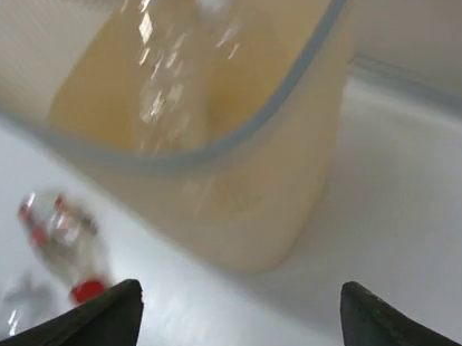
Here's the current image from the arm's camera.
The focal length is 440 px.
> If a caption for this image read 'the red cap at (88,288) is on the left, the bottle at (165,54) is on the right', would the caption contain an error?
no
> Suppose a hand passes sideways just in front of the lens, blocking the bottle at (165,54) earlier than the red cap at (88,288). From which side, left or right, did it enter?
right
